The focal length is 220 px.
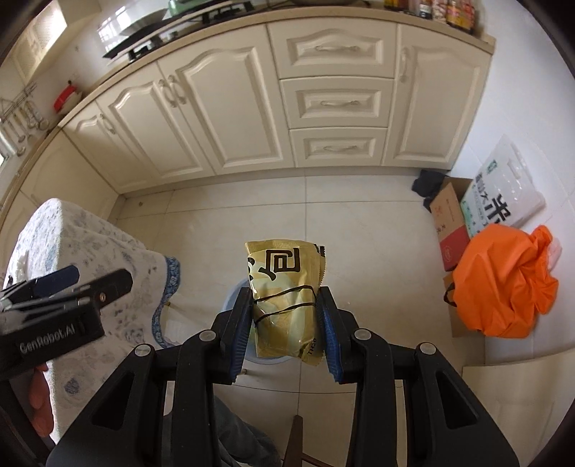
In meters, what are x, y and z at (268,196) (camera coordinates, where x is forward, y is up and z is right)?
(1.063, 0.189, -0.067)

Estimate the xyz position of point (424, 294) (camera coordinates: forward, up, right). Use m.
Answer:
(0.722, -0.229, 0.559)

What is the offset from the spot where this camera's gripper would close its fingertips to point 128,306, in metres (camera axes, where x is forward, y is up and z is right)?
(0.141, -0.073, -0.239)

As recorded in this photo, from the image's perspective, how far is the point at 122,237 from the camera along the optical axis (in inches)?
15.92

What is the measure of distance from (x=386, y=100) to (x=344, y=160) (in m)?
0.356

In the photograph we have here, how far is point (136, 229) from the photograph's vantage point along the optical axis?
1138 mm

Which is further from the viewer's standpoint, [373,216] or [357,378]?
[373,216]

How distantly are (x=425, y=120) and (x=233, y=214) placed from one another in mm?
968

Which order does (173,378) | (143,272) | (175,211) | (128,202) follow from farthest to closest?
(128,202) > (175,211) > (143,272) > (173,378)

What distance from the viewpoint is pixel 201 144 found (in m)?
0.903

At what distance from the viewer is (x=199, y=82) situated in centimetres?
62.3

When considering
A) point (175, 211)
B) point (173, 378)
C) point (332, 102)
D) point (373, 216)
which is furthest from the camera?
point (175, 211)

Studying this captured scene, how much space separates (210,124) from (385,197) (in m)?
0.845

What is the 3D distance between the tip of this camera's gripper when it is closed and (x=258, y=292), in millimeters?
26

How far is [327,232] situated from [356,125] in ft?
1.518

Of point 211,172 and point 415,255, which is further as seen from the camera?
point 211,172

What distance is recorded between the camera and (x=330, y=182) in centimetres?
104.5

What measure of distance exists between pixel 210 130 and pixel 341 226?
0.696 metres

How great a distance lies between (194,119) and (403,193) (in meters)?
1.004

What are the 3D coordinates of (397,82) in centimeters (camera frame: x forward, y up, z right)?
(56.1, 53.6, 40.3)

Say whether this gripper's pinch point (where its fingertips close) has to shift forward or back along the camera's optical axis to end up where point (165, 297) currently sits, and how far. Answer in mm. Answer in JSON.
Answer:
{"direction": "forward", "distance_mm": 241}

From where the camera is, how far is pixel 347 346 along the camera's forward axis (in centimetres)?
7.1

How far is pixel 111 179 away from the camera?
1.087 meters

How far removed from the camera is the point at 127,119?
726mm

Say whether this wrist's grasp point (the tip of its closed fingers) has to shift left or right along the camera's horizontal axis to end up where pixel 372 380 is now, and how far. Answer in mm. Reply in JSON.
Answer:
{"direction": "right", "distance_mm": 26}

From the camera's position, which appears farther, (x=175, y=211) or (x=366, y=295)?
(x=175, y=211)

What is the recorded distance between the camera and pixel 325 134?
82.6cm
